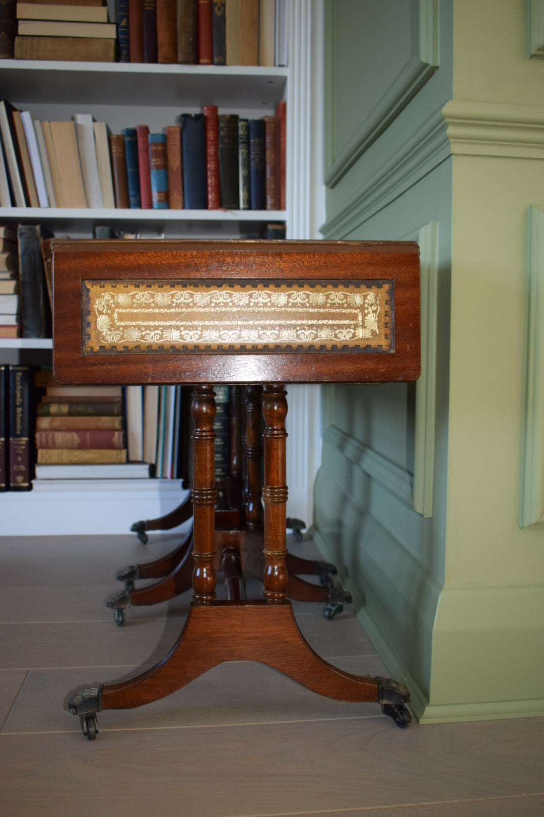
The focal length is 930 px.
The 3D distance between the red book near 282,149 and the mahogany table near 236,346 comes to 0.79 meters.
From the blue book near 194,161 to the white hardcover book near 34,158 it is 0.29 meters.
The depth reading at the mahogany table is 1.08 meters.
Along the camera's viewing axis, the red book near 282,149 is 1.74 meters out.
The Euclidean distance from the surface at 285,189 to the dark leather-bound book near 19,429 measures 0.67 meters.
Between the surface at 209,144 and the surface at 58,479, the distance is 0.69 meters.
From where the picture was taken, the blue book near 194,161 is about 1.72 meters away.
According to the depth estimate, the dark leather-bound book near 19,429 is 1.74 meters from the camera.
